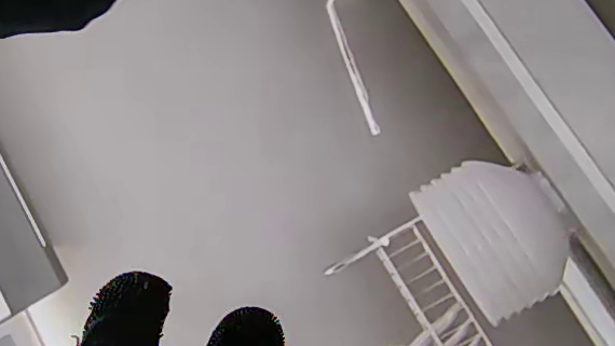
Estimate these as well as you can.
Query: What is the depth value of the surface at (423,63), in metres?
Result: Estimated at 0.472 m.
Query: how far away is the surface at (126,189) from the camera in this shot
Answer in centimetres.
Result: That's 44.3 cm.
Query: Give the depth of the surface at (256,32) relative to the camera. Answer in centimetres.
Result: It's 47.2 cm away.
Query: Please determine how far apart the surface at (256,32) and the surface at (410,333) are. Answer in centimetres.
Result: Straight line: 25.2 cm.
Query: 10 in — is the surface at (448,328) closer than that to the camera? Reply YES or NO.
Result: NO
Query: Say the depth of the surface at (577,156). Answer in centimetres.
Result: 46.3 cm.
